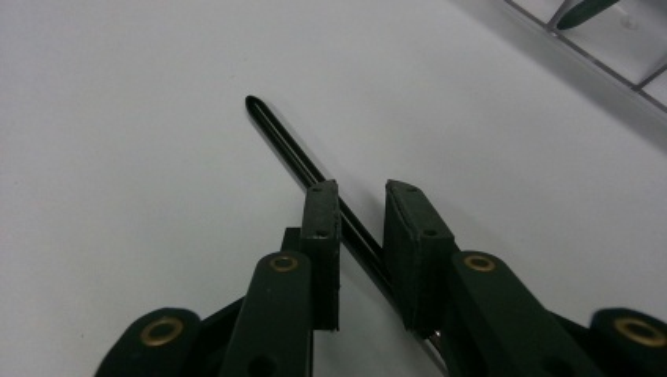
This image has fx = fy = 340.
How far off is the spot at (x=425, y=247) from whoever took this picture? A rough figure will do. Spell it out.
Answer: seven centimetres
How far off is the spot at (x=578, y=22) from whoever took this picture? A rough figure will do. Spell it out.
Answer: thirteen centimetres
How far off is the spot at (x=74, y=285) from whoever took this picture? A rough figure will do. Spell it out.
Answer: eleven centimetres
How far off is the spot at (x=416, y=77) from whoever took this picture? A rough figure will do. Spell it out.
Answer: fourteen centimetres
